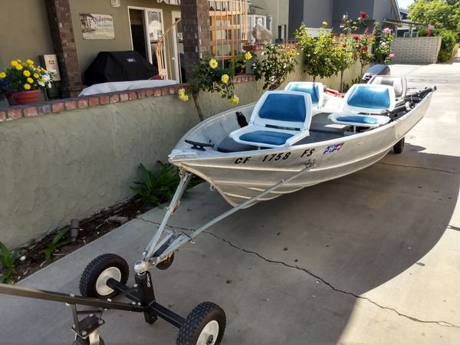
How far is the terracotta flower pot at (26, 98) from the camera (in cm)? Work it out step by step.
Edges: (11, 99), (41, 96)
Actual size ≈ 30.5 cm
Apparent size = √((41 − 11)² + (99 − 96)²) = 30 px
Focal length ≈ 370 px
Distance from the camera = focal length × actual size / apparent size = 370 × 30.5 / 30 = 376.2 cm
